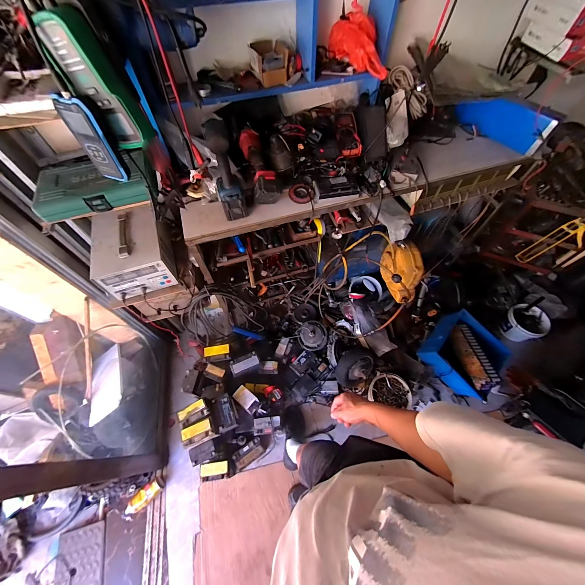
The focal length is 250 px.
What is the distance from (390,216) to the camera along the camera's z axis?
3.364ft

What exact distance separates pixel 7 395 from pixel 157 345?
0.711 m

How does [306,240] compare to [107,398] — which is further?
[107,398]

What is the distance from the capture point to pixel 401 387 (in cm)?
134.0

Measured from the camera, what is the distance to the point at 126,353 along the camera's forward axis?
1.261 m

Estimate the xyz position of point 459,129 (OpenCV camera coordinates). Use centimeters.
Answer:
(72.2, -70.3, 109.3)

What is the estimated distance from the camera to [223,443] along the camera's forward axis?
49.27 inches

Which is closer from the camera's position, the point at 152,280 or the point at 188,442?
the point at 152,280

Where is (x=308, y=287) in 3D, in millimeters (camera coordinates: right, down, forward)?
(91, -27, 1403)

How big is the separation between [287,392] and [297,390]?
0.083 m

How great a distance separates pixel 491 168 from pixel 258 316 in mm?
1394

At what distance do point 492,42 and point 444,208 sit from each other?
2.678 ft

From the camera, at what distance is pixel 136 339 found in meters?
1.355

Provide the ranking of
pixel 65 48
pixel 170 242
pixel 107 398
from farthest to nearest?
pixel 107 398 > pixel 170 242 > pixel 65 48

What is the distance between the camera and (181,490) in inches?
48.07

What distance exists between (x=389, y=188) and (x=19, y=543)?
2297 millimetres

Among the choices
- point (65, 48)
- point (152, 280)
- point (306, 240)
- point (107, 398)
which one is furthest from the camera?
point (107, 398)

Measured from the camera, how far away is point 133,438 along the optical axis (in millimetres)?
1175

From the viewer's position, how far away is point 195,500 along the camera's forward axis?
1206 millimetres

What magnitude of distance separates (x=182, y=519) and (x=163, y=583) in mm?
212

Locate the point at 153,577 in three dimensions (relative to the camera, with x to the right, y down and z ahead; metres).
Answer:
(-0.597, 1.224, 1.088)

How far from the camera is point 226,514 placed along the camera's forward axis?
1.196 metres
